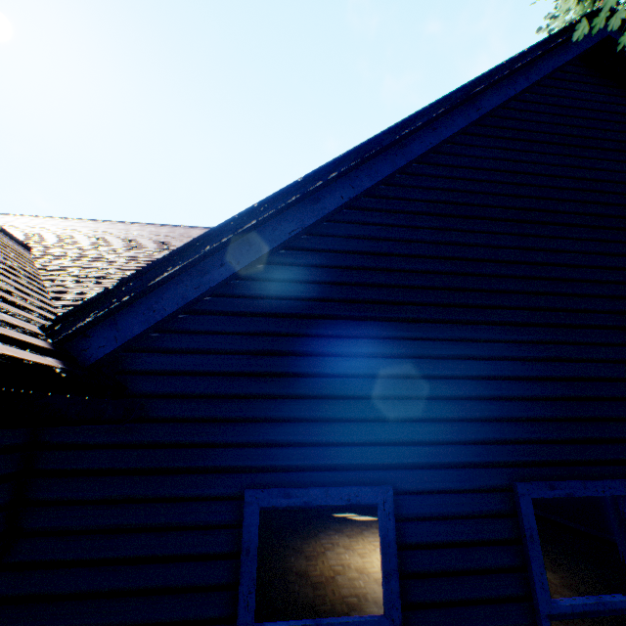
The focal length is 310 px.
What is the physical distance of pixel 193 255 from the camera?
2137 millimetres

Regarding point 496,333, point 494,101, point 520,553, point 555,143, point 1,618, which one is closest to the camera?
point 1,618

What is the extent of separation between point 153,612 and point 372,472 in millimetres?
1596

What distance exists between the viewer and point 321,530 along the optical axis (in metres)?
8.83

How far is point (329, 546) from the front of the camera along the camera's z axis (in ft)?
25.5

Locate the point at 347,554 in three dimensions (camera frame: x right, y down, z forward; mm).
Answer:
(812, 5636, 7316)

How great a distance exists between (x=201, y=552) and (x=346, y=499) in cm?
100

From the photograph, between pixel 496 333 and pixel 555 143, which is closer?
pixel 496 333

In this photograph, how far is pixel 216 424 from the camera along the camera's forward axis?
227cm

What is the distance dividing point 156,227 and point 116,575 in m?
7.60

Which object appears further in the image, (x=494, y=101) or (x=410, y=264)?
(x=494, y=101)

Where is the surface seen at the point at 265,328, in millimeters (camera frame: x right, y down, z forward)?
(-386, 123, 2549)

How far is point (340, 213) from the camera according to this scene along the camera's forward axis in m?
2.99

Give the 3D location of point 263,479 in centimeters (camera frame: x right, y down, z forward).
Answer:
(-35, 117, 220)

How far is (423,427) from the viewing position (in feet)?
8.01

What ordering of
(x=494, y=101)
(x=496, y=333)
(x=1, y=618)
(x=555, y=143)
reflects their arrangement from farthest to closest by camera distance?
(x=555, y=143) → (x=494, y=101) → (x=496, y=333) → (x=1, y=618)

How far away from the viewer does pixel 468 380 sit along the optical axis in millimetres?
2605

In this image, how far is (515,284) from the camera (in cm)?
298

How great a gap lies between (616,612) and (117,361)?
3992 mm

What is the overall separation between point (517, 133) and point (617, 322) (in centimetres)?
233

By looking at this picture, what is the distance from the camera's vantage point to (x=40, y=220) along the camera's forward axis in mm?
7492

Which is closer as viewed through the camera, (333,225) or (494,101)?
(333,225)

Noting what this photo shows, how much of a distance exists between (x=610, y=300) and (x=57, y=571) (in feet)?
16.1
